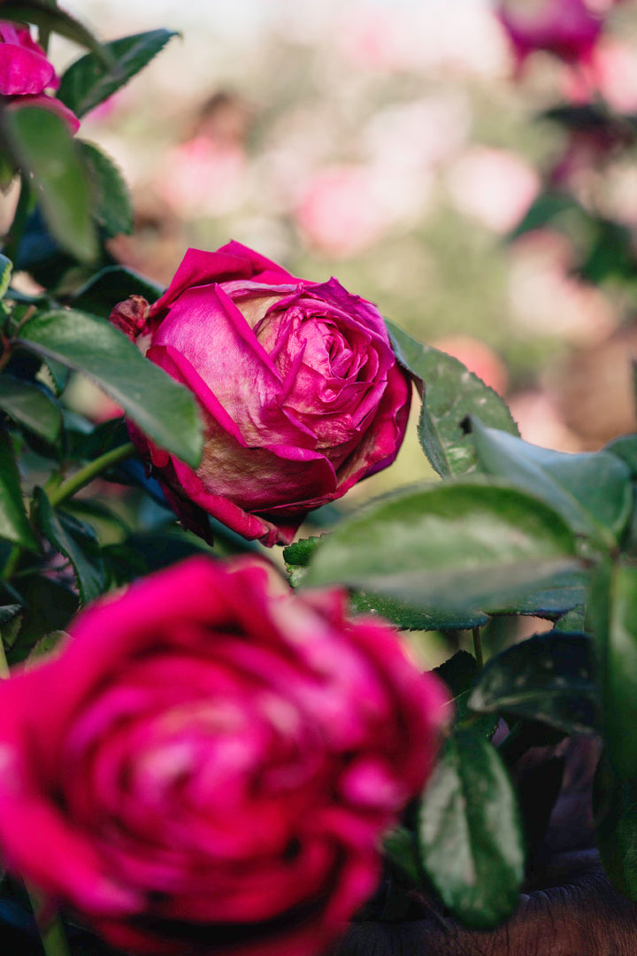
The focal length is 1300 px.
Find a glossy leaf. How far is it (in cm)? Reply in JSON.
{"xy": [447, 547], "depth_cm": 27.6}
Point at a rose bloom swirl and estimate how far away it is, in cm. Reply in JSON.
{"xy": [268, 391], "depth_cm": 35.4}
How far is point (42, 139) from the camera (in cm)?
28.3
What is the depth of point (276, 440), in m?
0.36
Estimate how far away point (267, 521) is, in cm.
38.0
